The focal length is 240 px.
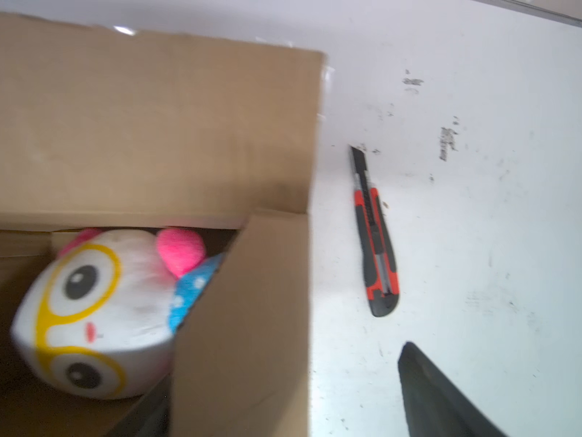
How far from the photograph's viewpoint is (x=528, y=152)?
34.1 centimetres

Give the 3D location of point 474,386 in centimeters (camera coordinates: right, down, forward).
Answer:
(23.5, 20.0, 29.9)

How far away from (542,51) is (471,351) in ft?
1.472

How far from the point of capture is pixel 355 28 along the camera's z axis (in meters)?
0.325

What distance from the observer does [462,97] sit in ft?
1.101

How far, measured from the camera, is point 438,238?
31.1 cm

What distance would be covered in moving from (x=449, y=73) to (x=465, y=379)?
0.389 meters

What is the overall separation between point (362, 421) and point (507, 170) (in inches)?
14.54

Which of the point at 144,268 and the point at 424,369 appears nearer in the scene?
the point at 424,369

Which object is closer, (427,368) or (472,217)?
(427,368)

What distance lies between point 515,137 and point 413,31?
210mm

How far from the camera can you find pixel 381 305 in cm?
27.8

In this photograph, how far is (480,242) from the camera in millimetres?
318

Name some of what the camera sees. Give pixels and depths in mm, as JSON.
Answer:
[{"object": "white plush toy", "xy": [101, 314], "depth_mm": 177}]

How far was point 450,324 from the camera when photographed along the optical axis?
0.302 meters

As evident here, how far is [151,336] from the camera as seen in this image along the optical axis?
0.180 m

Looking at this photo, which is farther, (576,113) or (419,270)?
(576,113)

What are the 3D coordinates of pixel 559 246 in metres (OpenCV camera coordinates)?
(0.393, 0.038, 0.332)
